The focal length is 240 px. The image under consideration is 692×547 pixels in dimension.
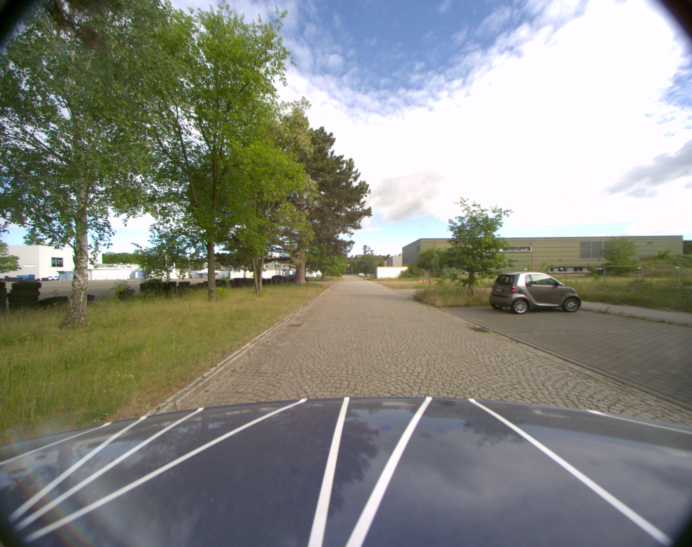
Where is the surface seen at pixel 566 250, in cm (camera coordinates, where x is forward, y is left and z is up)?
(6332, -5699, 673)

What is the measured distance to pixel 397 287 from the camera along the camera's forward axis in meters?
25.8

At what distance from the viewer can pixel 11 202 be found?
5335 mm

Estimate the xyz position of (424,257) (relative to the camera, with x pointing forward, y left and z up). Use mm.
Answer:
(50739, -16132, 3879)

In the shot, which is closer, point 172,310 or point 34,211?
point 34,211

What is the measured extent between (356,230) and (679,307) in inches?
871

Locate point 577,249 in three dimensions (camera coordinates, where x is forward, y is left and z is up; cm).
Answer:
(6331, -5985, 688)

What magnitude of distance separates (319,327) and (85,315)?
608cm

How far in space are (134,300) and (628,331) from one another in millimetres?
17416

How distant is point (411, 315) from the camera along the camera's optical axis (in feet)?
31.7

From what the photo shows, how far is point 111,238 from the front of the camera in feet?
27.1

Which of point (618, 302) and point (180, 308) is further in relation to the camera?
point (618, 302)

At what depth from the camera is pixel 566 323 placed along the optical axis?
25.7ft

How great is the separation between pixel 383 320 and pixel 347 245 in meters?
21.1

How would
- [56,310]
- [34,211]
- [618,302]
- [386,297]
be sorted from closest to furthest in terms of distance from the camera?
1. [34,211]
2. [56,310]
3. [618,302]
4. [386,297]

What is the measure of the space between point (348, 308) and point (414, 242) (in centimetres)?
6293

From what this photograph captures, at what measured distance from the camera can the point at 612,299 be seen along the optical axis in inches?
418

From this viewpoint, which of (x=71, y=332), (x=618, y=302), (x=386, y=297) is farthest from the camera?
(x=386, y=297)

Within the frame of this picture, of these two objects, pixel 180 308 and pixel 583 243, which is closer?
pixel 180 308

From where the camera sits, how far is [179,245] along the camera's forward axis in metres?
11.1

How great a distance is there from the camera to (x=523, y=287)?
29.4 feet

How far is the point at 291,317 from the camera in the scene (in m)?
9.10

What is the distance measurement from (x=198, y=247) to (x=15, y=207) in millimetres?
6084
